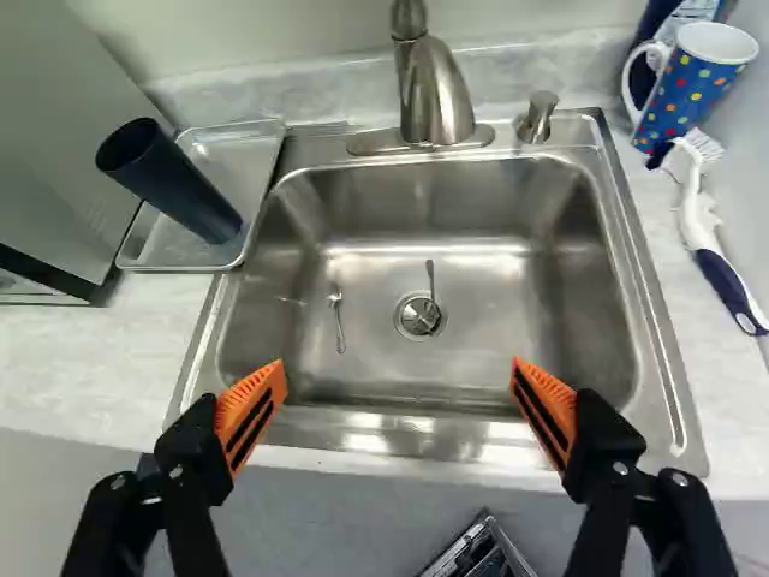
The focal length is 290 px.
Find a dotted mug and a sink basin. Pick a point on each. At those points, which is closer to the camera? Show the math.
Dotted mug: pixel (698, 69), depth ≈ 31.6 cm
Sink basin: pixel (526, 235), depth ≈ 56.7 cm
Compare the depths: 31.6 < 56.7
Closer: dotted mug
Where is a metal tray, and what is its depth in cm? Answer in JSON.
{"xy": [236, 155], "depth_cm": 56.1}
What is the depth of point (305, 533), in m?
1.036
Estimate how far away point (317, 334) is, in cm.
61.4
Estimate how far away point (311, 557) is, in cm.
100.7
